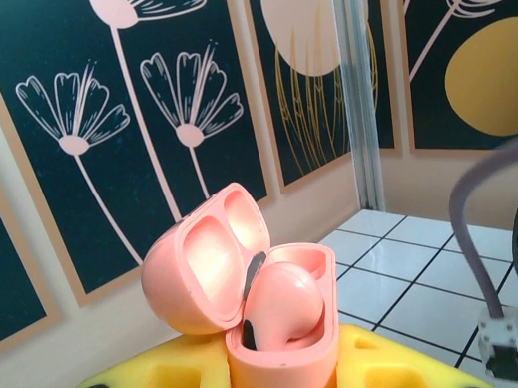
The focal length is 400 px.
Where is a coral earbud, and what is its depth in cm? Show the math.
Pixel: (285, 303)
Opposite edges: (245, 306), (323, 306)
Size in the image = 323 - 245 = 78 px
True size: about 1.5 cm
Depth = focal length * true size / size in the image = 400 * 1.5 / 78 = 7.7 cm
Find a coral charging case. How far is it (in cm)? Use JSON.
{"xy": [292, 380], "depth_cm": 6.6}
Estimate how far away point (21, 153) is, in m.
0.390
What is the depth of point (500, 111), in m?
0.637
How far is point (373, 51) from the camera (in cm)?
74.1
